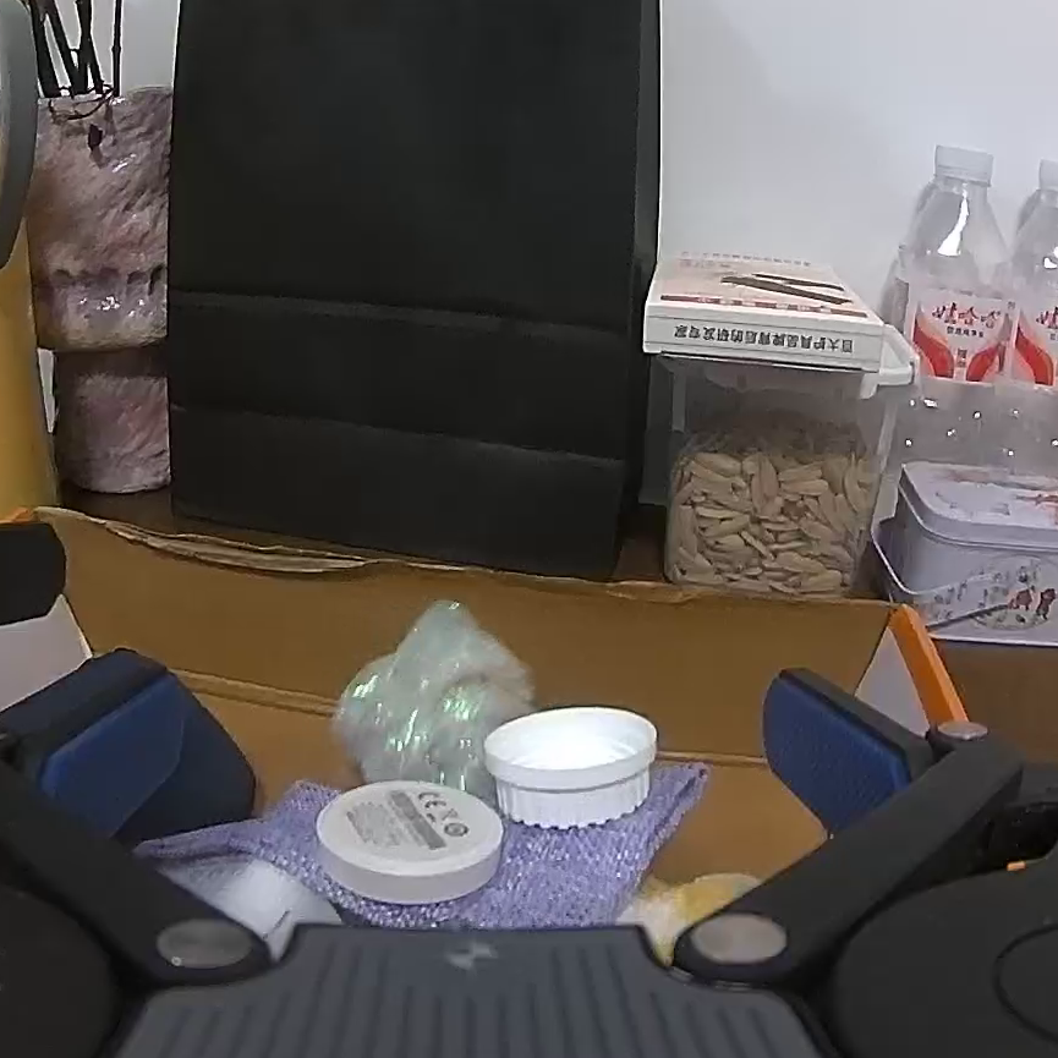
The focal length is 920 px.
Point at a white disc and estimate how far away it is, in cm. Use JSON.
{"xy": [409, 838], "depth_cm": 18.4}
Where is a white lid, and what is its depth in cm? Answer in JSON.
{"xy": [571, 765], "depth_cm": 20.1}
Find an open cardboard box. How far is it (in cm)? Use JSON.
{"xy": [724, 689], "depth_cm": 29.6}
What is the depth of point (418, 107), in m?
0.409
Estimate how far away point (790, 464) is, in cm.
40.0
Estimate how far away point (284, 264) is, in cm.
45.4
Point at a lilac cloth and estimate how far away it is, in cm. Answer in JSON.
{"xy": [602, 842], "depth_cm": 19.0}
